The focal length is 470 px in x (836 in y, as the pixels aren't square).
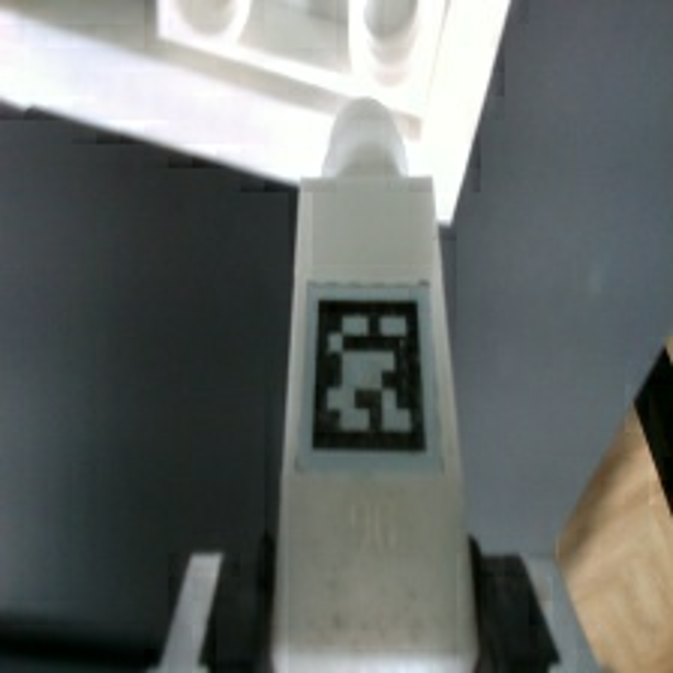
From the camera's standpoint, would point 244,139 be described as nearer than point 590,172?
Yes

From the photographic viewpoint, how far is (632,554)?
165.8 centimetres

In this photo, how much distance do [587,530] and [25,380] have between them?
1.684 m

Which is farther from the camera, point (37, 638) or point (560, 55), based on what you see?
point (37, 638)

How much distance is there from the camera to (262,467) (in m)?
0.323

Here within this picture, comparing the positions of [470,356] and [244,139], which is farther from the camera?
[470,356]

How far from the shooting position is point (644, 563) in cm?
168.2

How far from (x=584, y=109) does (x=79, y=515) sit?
0.348 metres

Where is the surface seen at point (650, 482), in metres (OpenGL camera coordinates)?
(0.969, -0.266, -1.492)

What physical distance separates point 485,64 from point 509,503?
216 millimetres

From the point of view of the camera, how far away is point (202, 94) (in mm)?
183

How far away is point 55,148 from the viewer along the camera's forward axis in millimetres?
222

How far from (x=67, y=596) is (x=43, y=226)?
22.1 centimetres

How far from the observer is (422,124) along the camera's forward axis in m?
0.193

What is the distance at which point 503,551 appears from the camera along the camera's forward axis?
370mm

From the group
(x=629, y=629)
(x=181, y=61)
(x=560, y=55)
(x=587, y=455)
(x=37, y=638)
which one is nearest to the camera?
(x=181, y=61)

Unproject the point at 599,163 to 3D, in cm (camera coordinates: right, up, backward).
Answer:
(12.6, 4.6, -23.2)

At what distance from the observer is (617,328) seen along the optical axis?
276mm

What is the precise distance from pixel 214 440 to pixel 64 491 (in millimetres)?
111

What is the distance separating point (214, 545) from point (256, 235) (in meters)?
0.174

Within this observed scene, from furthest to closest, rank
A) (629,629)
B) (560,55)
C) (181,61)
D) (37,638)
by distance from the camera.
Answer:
(629,629) → (37,638) → (560,55) → (181,61)

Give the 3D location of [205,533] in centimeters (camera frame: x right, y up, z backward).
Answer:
(-10.1, -8.4, -35.3)

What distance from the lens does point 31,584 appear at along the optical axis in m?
0.377
